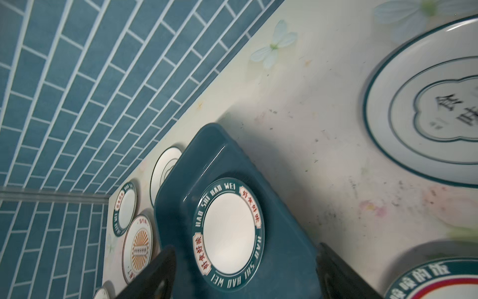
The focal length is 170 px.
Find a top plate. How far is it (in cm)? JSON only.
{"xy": [420, 105], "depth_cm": 21.0}
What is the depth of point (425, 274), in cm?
17.0
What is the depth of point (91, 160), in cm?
62.2
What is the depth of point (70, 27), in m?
0.339
